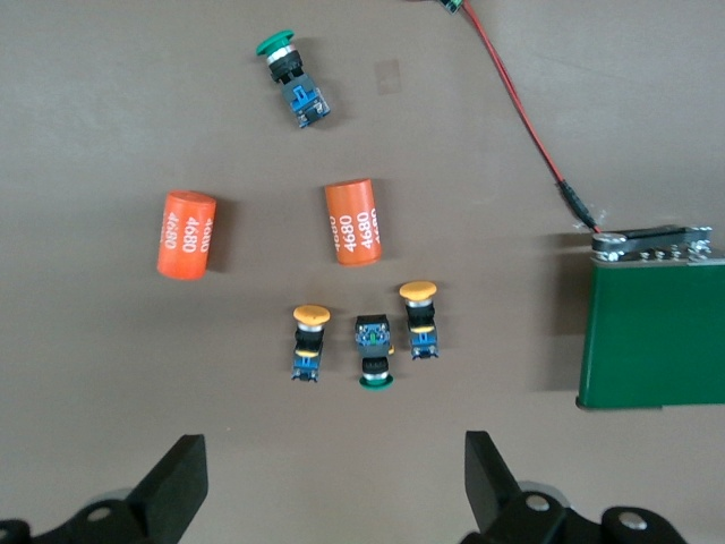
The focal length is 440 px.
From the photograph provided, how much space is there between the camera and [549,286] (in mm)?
476

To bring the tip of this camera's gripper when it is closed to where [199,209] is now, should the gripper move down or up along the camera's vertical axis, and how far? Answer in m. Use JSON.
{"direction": "up", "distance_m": 0.127}

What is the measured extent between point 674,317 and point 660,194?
0.419 ft

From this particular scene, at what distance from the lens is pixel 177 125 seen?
0.432 metres

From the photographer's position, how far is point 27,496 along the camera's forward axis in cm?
56.8

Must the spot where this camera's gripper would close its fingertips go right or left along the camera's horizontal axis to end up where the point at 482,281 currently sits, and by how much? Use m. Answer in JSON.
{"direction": "right", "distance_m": 0.136}

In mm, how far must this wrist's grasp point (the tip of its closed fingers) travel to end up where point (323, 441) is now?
403

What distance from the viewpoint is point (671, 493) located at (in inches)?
21.91

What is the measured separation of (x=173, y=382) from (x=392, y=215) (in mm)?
322

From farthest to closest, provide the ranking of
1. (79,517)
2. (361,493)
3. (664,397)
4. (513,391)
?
(361,493), (513,391), (664,397), (79,517)

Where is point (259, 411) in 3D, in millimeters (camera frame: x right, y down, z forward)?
(-128, 163, 527)

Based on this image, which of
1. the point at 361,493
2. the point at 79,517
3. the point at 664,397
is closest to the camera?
the point at 79,517

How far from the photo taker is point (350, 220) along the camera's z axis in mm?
416

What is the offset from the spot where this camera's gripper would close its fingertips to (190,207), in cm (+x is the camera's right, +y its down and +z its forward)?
(-15.5, -12.7, 24.9)

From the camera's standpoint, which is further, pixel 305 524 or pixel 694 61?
pixel 305 524

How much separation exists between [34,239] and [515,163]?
20.17 inches

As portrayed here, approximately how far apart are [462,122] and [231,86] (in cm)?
22.7

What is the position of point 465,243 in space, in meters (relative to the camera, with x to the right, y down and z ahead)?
(0.104, -0.036, 0.464)

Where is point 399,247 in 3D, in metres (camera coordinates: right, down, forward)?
(0.035, -0.031, 0.467)

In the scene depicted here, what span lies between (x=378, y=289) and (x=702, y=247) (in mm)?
321

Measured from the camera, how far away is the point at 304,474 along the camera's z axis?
0.554 metres

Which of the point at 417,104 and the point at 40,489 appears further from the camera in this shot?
the point at 40,489

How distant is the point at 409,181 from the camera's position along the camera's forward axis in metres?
0.446

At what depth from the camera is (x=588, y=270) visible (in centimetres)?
47.0

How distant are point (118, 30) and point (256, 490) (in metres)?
0.536

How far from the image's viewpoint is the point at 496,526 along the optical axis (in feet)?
0.313

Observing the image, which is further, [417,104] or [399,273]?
[399,273]
